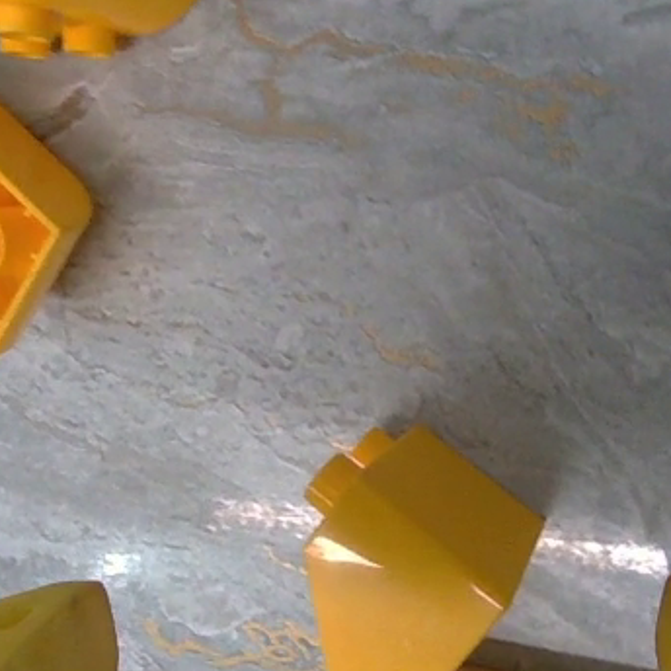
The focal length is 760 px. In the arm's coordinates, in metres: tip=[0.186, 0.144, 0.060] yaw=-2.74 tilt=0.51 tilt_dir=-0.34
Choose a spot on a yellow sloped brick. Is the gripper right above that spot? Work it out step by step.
Yellow sloped brick: pixel (416, 580)
Going straight down, the gripper lands at: (429, 564)
Gap right in the picture ≈ -0.002 m
Gap up in the picture ≈ -0.002 m
Picture right, in the arm's axes = (cos(yaw), sin(yaw)) = (cos(-2.74), sin(-2.74)) = (-0.920, -0.391)
Picture up, in the arm's axes = (-sin(yaw), cos(yaw)) = (0.391, -0.920)
Move = gap right × picture right + gap up × picture up = -0.002 × (-0.920, -0.391) + (-0.002) × (0.391, -0.920) = (0.001, 0.003) m
Target = tip + move = (0.186, 0.144) + (0.001, 0.003) = (0.187, 0.147) m
Length of the move = √(0.001² + 0.003²) = 0.003 m
Lined up (within 0.02 m)? 0.003 < 0.02, so yes
